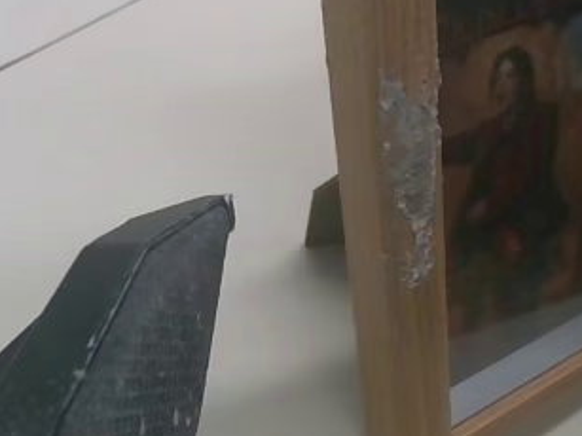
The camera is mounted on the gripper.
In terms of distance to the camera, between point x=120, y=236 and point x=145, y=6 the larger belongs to point x=145, y=6.
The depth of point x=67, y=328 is 0.07 meters.
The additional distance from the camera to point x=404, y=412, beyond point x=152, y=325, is 0.13 meters.
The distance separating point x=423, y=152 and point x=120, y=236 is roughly 0.10 meters.
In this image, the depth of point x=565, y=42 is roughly 0.19 meters.
